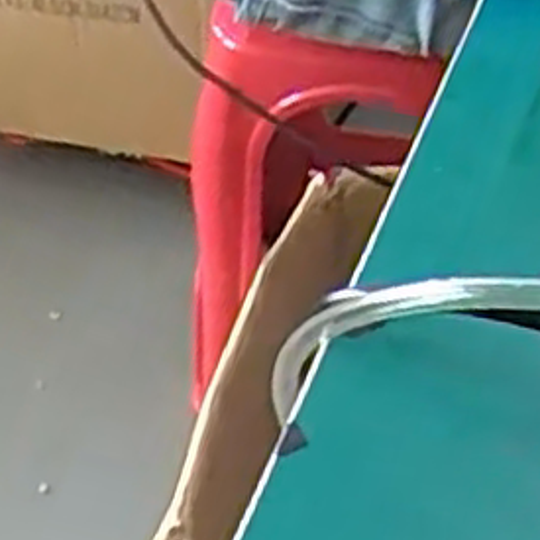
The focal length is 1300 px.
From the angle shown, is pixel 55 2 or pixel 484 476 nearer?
pixel 484 476

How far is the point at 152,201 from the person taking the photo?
1.546 m

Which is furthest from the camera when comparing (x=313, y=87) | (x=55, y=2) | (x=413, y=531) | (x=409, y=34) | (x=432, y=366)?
(x=55, y=2)

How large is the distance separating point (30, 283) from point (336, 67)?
595 millimetres

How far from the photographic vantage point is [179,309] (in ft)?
4.414

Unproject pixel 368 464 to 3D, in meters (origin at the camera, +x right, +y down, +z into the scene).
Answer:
(0.022, 0.043, 0.288)

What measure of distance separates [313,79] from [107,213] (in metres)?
0.555

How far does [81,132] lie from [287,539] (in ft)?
4.384

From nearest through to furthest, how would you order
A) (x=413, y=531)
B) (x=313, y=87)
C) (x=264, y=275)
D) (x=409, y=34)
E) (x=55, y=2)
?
1. (x=413, y=531)
2. (x=264, y=275)
3. (x=409, y=34)
4. (x=313, y=87)
5. (x=55, y=2)

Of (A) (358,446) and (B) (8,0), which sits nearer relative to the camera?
(A) (358,446)

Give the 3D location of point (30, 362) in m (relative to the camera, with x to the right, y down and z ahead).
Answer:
(-0.259, 0.101, 1.427)

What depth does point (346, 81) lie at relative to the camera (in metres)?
1.037

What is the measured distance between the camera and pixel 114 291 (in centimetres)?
142.3

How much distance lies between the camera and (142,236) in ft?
4.856

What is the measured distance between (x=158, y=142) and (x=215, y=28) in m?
0.432

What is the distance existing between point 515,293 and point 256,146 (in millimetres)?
883

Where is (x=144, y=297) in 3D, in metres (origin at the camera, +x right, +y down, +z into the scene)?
(-0.132, 0.029, 1.384)

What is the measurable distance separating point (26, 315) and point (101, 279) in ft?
0.297

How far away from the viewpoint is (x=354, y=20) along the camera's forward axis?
3.165ft

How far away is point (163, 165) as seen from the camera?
1532 mm

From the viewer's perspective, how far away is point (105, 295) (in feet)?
4.685

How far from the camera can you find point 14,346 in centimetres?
144.2
